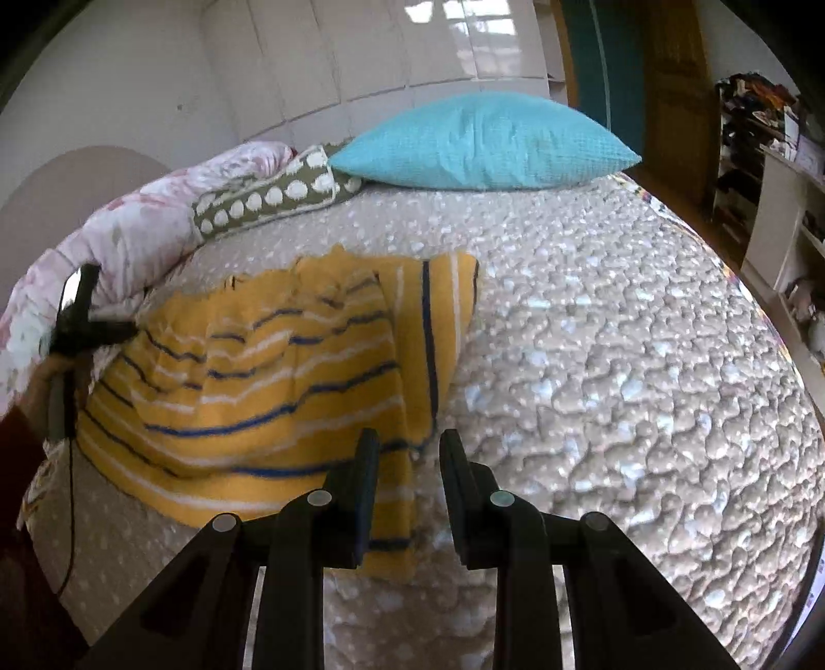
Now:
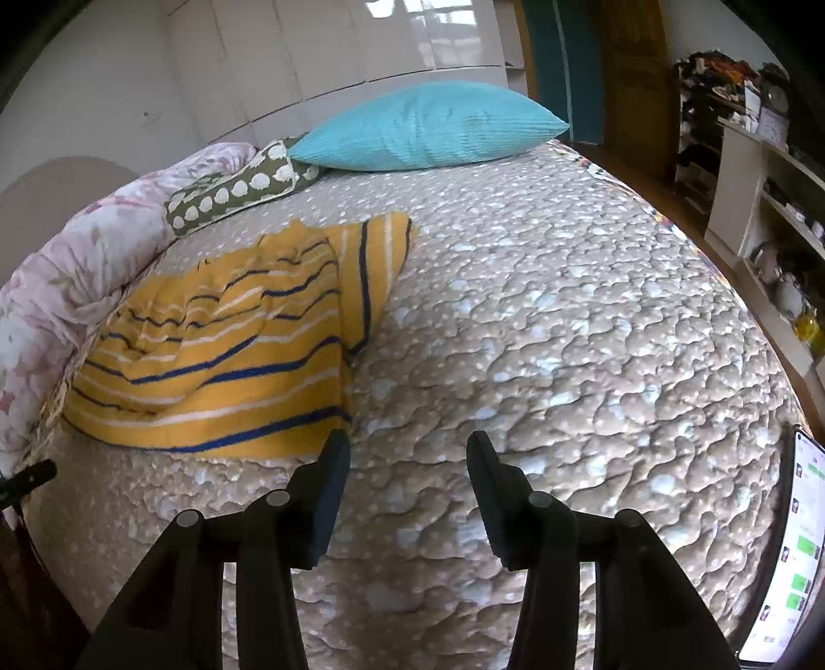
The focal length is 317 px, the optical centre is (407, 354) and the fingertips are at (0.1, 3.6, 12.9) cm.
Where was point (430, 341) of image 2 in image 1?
[507, 434]
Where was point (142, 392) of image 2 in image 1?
[157, 439]
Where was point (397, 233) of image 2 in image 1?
[465, 281]
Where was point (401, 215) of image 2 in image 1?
[465, 254]
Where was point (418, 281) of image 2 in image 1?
[490, 346]
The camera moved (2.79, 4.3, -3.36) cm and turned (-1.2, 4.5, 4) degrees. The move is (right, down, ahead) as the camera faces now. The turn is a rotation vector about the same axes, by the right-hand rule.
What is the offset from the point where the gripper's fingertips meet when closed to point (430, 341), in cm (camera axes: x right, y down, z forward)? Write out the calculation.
Same point in image 1: (507, 434)
Lens distortion: small
With the camera's turn undone = (507, 434) rotated by (1.2, -4.5, -4) degrees = (485, 419)
Shift in y = 419 - 341 = 78 px
Pixels from centre = 419 - 354 = 65 px
Depth = (focal length * move down - pixels from centre * move ahead) / shift = (317 * 4.3 - 65 * (-3.36)) / 78 = (1363.1 - (-218.4)) / 78 = 1581.5 / 78 = 20.3 cm
Right of the camera = (x - centre x) * depth / focal length = (430 - 407) * 20.3 / 317 = 1.5 cm
Down from the camera = (y - centre y) * depth / focal length = (341 - 354) * 20.3 / 317 = -0.8 cm
From the fingertips = (right, down, depth) - fingertips = (1.5, -0.8, 20.3) - (0.1, 3.6, 12.9) = (1.4, -4.4, 7.4) cm
Between the fingers? no
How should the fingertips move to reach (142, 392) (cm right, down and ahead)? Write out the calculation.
Same point in image 1: (157, 439)
Lens distortion: too large to triangulate
Estimated depth ≈ 18.8 cm
Right of the camera ≈ -21.4 cm
Down from the camera ≈ 3.1 cm
From the fingertips = (right, down, depth) - fingertips = (-21.4, 3.1, 18.8) - (0.1, 3.6, 12.9) = (-21.5, -0.5, 5.9) cm
Between the fingers? no
